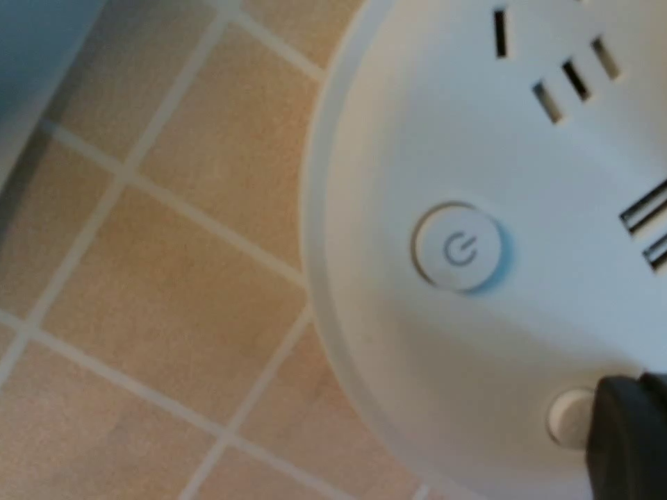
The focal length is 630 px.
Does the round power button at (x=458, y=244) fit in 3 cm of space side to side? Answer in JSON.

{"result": true}

